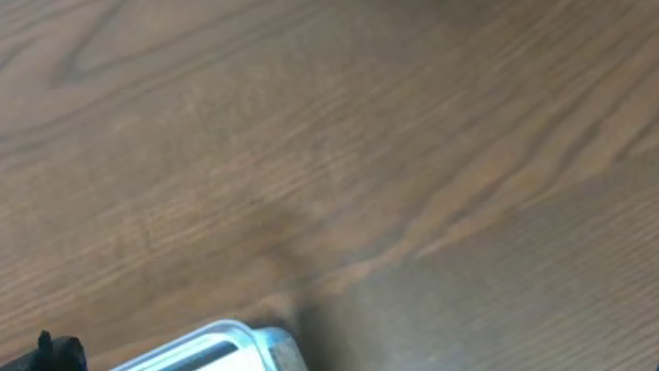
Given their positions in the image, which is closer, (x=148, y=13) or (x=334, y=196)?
(x=334, y=196)

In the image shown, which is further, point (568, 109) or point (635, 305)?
point (568, 109)

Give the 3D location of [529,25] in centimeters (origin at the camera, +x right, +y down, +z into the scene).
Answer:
(13.7, -10.9, 37.8)

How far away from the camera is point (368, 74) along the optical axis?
1.315 ft

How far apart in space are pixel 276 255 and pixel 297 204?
3.8 centimetres

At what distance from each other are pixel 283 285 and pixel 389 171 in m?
0.106

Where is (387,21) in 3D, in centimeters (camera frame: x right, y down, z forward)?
(4.2, -11.6, 40.3)

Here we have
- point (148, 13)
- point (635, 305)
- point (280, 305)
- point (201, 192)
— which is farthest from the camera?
point (148, 13)

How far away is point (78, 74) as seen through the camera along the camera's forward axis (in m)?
0.457

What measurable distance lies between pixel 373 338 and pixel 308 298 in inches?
2.02

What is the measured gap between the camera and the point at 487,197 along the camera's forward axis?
1.211 ft

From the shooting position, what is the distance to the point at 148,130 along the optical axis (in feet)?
1.429

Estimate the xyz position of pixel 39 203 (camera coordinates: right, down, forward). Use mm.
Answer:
(-219, 13, 448)

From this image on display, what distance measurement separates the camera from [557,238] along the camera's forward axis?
1.164 ft

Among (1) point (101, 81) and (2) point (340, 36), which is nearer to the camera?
(2) point (340, 36)

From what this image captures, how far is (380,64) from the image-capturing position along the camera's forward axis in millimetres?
400

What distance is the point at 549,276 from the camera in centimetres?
35.3

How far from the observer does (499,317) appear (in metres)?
0.357

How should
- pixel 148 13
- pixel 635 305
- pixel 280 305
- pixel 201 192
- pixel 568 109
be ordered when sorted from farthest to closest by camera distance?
1. pixel 148 13
2. pixel 201 192
3. pixel 280 305
4. pixel 568 109
5. pixel 635 305

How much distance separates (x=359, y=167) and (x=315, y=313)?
0.103 m

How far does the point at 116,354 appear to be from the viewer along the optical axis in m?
0.416

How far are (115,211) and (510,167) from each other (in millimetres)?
286

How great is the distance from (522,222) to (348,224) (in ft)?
0.377
